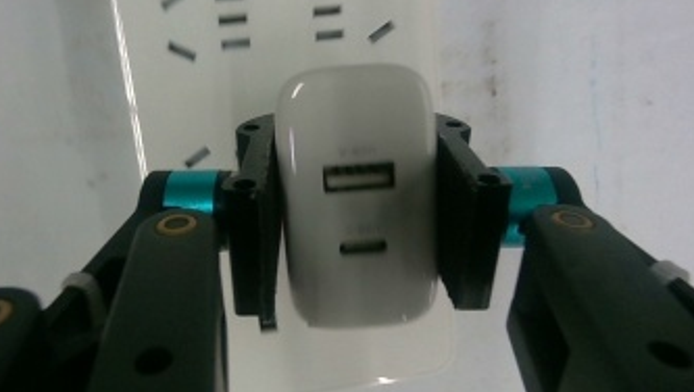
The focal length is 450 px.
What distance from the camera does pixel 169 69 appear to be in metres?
0.115

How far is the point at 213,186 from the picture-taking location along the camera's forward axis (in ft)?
0.253

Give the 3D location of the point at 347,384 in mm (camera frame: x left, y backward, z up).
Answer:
(0, -142, -58)

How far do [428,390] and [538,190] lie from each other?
128 millimetres

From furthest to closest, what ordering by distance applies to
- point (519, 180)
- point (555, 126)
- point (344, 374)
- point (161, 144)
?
point (555, 126) → point (344, 374) → point (161, 144) → point (519, 180)

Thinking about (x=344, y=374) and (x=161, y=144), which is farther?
(x=344, y=374)

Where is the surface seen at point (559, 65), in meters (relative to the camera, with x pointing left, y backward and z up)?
(-0.076, -0.166, 0.047)

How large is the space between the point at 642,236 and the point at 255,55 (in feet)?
0.538

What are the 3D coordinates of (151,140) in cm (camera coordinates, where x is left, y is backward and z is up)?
(5.3, -11.8, 1.5)

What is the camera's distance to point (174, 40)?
0.114 m

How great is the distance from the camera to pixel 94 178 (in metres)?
0.144

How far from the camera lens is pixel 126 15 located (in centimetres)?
11.1

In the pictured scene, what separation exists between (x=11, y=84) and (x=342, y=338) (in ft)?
0.431

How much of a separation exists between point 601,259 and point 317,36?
8.6cm

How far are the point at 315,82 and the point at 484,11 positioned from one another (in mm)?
101

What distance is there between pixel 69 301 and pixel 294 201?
4.0cm

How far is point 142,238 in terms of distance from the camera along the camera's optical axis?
2.56 inches

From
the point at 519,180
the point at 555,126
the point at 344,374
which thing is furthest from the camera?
the point at 555,126

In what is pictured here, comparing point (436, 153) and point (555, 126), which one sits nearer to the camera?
point (436, 153)

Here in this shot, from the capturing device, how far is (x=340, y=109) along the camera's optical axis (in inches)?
3.25

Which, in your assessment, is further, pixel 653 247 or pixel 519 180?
pixel 653 247

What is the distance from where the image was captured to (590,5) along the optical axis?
0.164 metres

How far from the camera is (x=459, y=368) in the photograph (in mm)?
183
